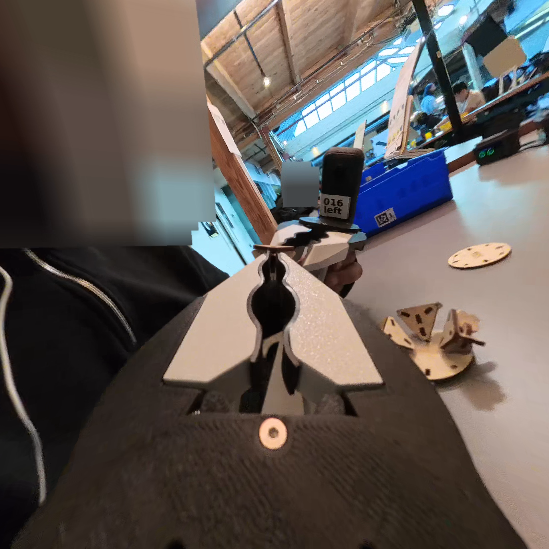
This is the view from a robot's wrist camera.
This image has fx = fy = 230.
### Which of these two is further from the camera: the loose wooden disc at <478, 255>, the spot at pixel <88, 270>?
loose wooden disc at <478, 255>

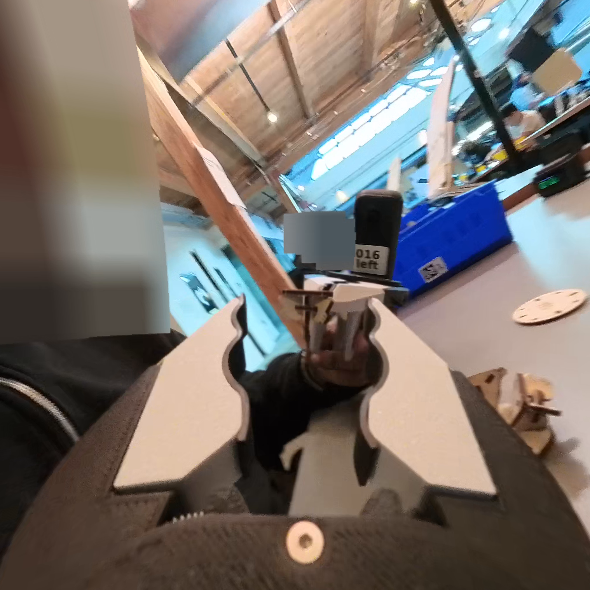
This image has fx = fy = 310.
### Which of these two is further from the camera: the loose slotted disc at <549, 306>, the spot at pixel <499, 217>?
spot at pixel <499, 217>

